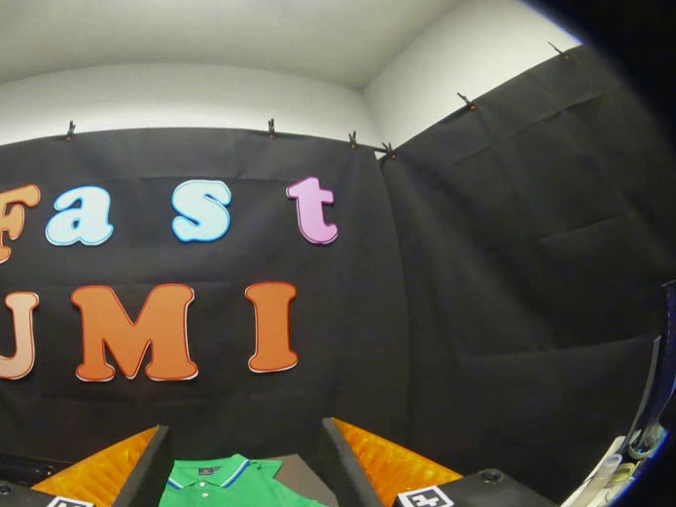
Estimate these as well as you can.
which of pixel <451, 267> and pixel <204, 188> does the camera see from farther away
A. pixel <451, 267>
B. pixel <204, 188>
A. pixel <451, 267>
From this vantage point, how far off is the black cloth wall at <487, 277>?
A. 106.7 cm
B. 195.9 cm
A. 106.7 cm
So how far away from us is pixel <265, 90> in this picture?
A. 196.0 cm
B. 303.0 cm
A. 196.0 cm
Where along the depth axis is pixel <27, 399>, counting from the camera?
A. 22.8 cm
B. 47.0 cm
B. 47.0 cm
